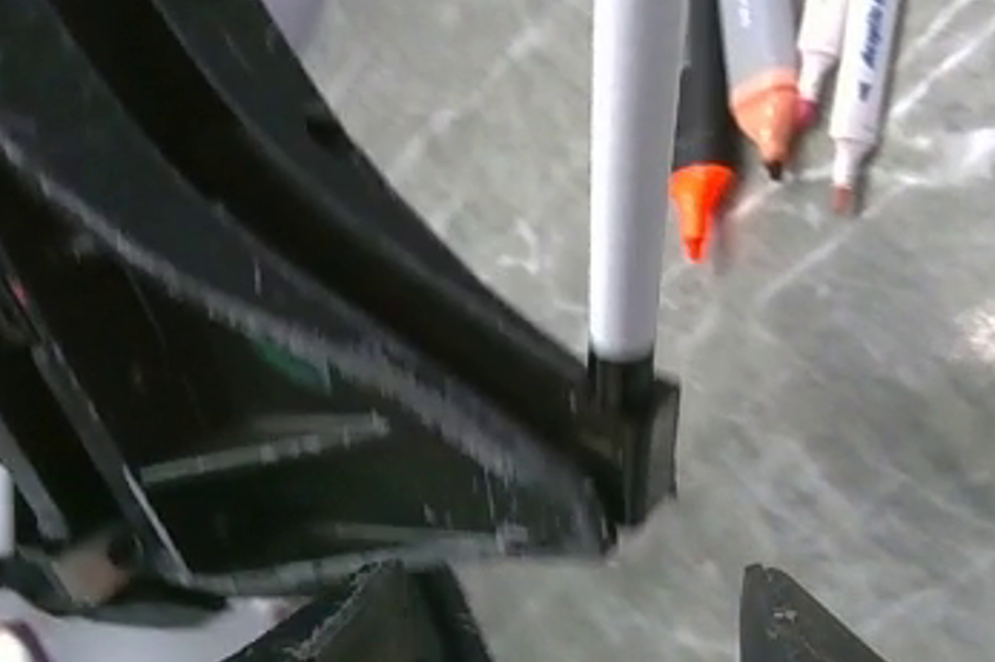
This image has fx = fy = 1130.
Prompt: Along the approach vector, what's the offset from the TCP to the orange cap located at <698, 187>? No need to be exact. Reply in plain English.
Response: Moving straight along its axis, the tool tip reaches the level of the orange cap located at <698, 187> after 0.21 m.

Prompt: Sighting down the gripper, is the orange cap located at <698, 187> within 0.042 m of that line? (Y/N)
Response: N

